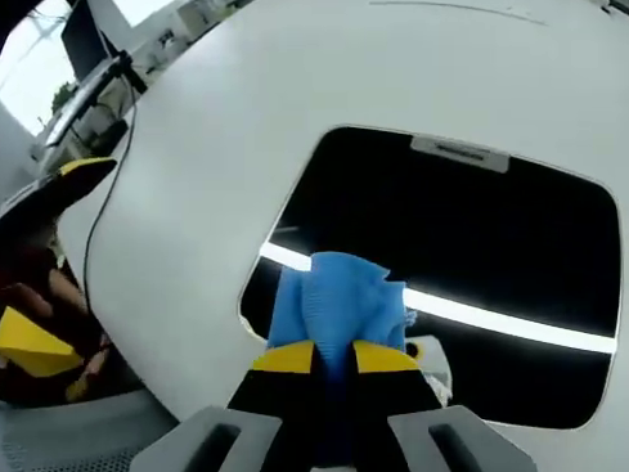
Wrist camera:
viewer distance to the tabletop at (408, 49) (millimetres): 227
the blue cloth at (337, 300) to the point at (184, 93) dist (millimetres): 409
camera-nearest of the point at (184, 93) and the blue cloth at (337, 300): blue cloth at (337, 300)
